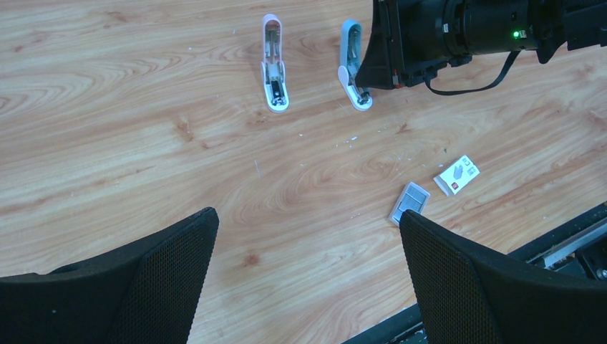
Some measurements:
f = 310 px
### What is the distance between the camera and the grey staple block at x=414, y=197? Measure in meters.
about 0.382 meters

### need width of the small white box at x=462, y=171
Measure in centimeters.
about 3.0 centimeters

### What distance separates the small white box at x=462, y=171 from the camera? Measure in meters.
about 0.401 meters

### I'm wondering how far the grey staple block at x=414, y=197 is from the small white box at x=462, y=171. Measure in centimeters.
about 8.0 centimeters

